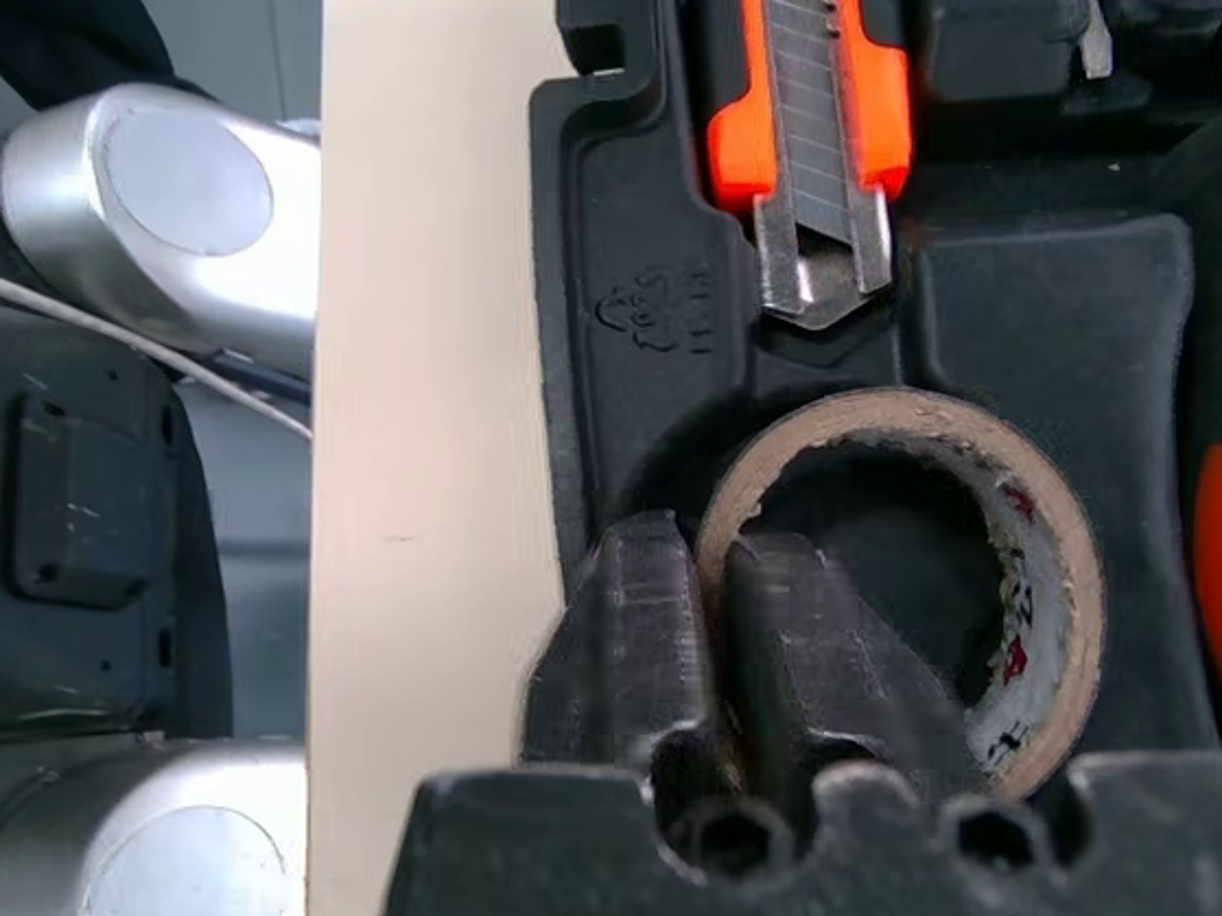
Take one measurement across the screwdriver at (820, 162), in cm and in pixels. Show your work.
Real size ≈ 2.7 cm
Edges: (708, 167), (911, 158)
Size in pixels = sqrt((911 - 708)^2 + (167 - 158)^2) = 203 px
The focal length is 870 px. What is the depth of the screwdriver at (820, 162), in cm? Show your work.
Distance from the camera = focal length * real size / size in pixels = 870 * 2.7 / 203 = 11.6 cm
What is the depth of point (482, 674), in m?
0.130
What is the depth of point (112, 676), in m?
0.261
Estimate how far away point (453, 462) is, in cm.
13.8
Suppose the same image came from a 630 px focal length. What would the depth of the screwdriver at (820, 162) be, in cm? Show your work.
Distance from the camera = focal length * real size / size in pixels = 630 * 2.7 / 203 = 8.4 cm
